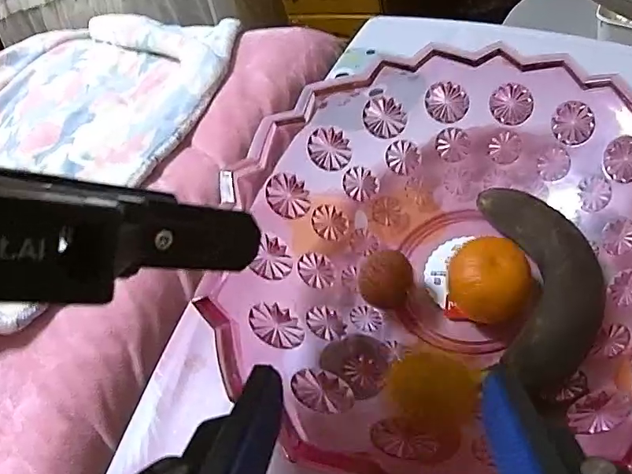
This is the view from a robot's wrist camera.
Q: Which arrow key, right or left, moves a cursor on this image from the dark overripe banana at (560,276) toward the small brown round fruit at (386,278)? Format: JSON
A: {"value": "left"}
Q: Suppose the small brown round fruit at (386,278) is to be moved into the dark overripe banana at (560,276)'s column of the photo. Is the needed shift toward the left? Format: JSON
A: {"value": "no"}
